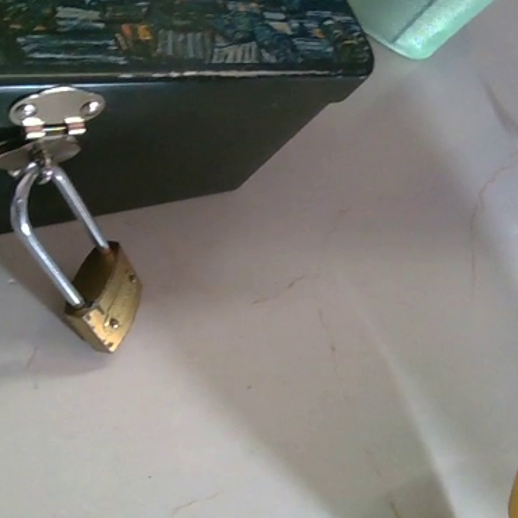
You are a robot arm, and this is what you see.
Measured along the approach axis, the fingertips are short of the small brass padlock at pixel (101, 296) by 0.086 metres.
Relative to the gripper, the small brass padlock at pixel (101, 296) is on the left.
